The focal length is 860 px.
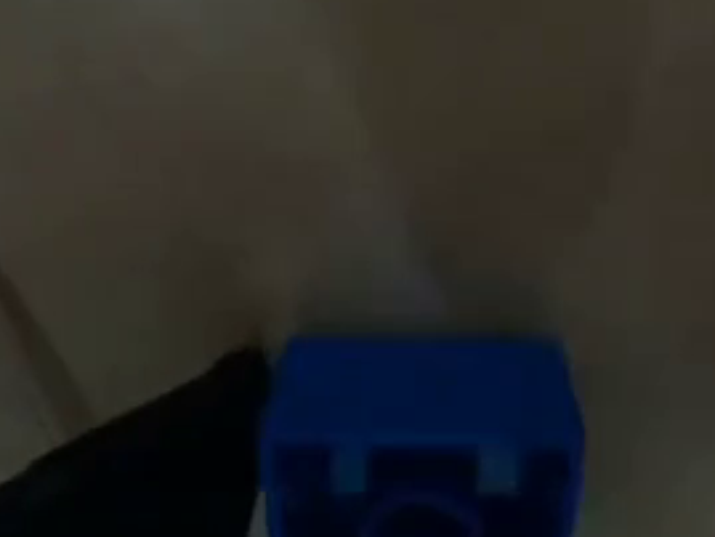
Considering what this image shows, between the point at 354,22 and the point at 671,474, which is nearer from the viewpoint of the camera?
the point at 354,22

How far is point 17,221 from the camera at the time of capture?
100 millimetres

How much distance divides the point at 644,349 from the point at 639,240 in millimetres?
14

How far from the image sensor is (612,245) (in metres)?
0.095

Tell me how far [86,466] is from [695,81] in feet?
0.228

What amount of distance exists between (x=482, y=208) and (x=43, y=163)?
0.047 meters

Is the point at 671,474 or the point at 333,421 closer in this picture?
the point at 333,421

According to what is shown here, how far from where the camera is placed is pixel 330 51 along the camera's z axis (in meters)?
0.088

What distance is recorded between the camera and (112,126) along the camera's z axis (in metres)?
0.094

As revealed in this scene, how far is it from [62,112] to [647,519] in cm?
8.7

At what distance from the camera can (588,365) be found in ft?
0.333

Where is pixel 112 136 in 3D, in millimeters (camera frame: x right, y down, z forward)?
(-25, -14, 95)

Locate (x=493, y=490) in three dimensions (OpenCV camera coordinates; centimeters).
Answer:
(1.4, 2.2, 8.6)

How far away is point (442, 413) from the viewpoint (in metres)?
0.087

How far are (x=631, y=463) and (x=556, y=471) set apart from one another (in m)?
0.029

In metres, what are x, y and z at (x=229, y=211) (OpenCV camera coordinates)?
(-0.014, -0.006, 0.097)

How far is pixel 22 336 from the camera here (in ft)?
0.349

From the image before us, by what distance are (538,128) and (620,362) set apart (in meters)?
0.031

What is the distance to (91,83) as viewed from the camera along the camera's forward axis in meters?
0.092

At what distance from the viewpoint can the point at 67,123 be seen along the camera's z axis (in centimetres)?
9.4
